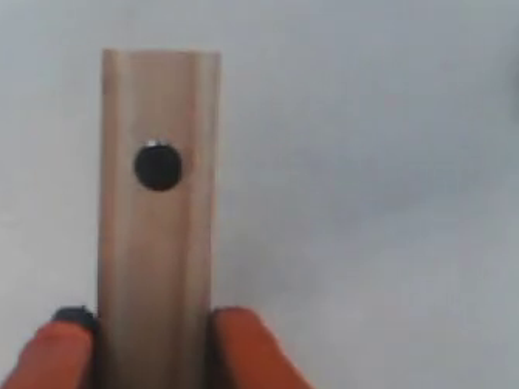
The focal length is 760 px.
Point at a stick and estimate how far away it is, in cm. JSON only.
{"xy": [158, 93], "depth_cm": 10.0}
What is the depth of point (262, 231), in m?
0.166
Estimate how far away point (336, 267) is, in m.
0.167
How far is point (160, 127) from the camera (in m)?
0.101
